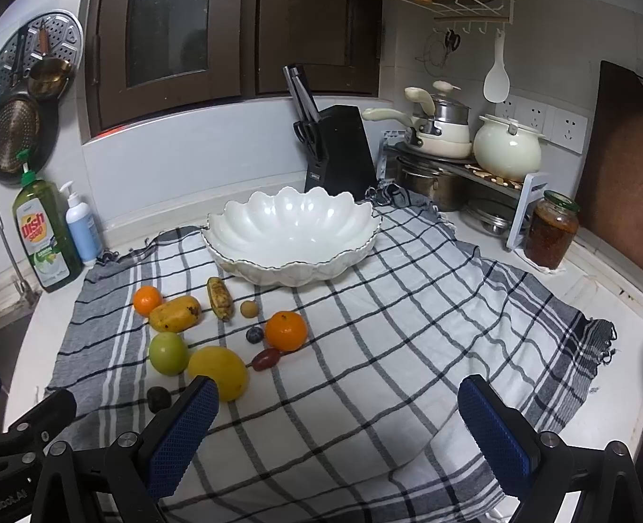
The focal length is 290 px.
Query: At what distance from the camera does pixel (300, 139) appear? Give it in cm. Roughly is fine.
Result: 62 centimeters.
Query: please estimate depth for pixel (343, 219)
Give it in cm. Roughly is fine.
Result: 54 centimeters.
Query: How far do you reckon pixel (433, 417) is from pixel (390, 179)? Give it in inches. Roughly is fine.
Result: 26 inches.
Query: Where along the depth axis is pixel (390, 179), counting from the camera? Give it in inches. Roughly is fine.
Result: 30 inches.
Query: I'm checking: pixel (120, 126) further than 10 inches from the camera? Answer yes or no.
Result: Yes.
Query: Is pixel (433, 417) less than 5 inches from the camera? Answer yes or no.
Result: No.
